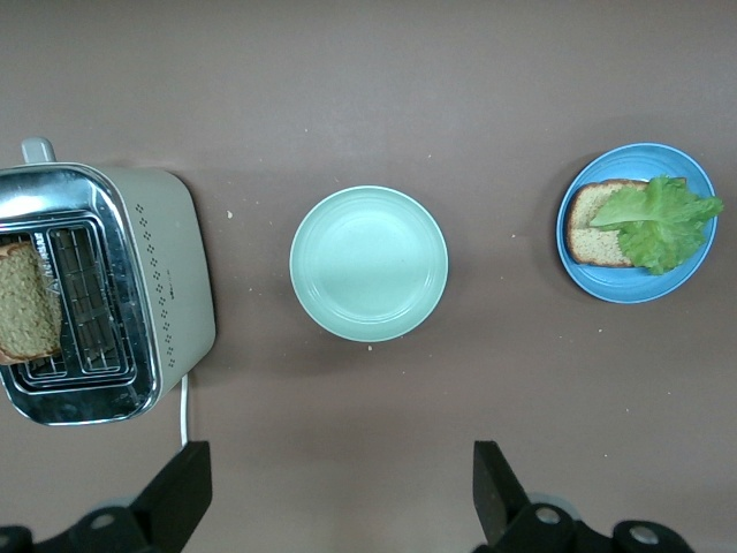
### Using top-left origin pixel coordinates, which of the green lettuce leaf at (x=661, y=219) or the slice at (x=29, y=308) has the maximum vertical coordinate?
the slice

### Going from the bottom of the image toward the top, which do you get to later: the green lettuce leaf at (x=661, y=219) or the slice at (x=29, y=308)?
the green lettuce leaf

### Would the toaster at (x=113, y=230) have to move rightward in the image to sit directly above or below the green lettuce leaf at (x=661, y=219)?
yes

